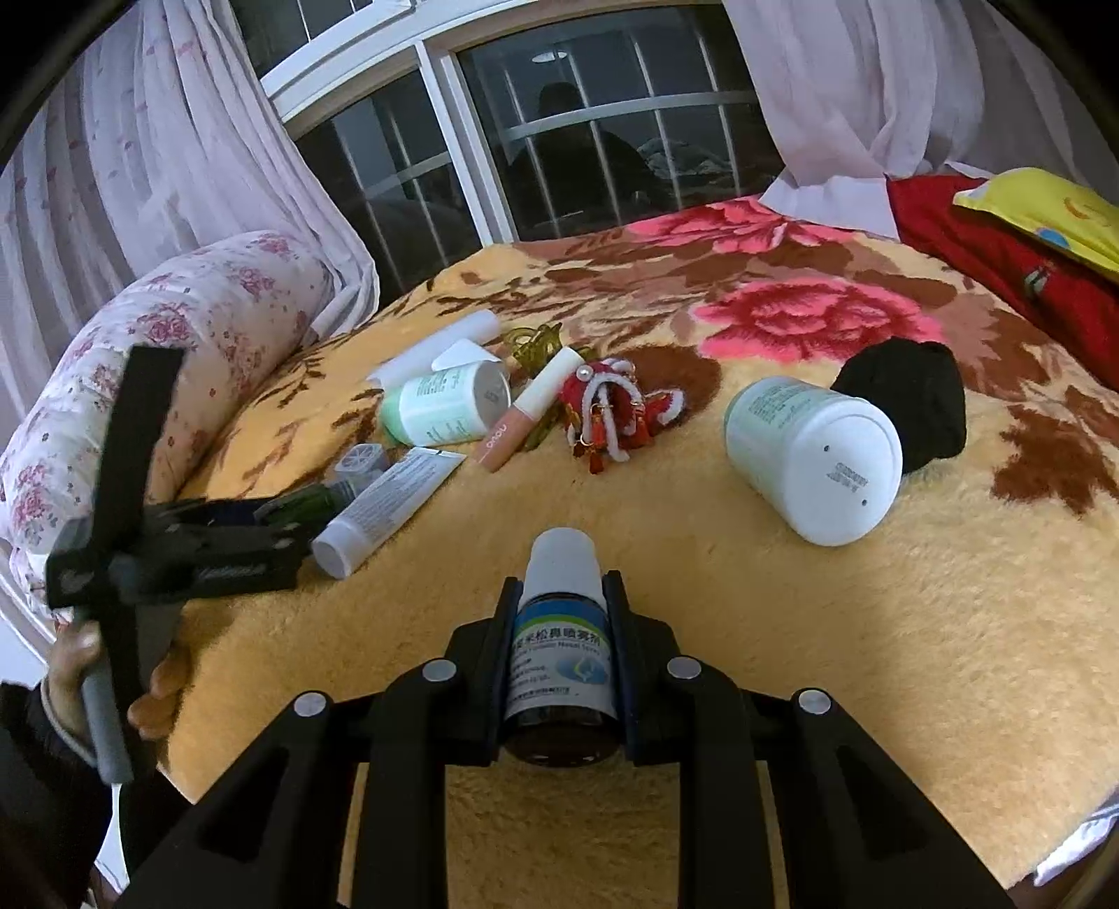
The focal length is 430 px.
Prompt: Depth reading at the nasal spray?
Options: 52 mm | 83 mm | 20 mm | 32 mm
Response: 83 mm

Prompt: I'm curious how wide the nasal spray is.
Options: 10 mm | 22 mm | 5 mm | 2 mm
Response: 22 mm

